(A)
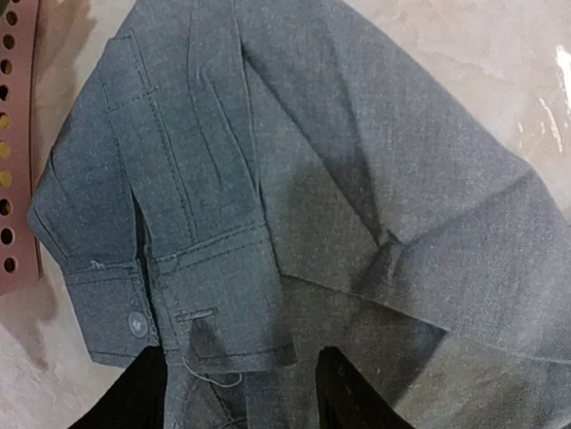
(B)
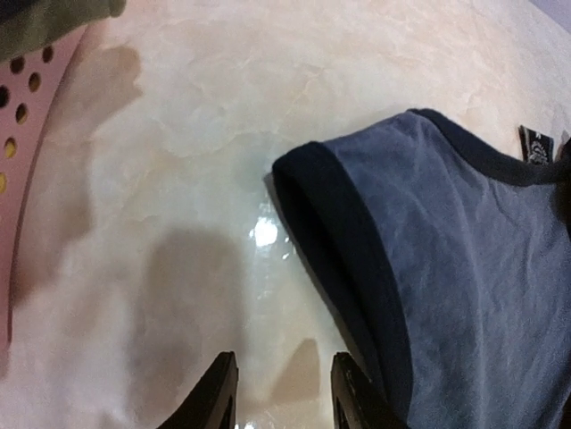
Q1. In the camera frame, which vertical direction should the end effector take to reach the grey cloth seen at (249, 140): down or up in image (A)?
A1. up

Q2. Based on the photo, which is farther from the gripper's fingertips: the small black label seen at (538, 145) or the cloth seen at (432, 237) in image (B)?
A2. small black label

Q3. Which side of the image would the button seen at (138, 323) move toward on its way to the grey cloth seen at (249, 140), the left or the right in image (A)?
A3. right

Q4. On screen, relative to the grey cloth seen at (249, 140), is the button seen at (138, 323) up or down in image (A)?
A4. down

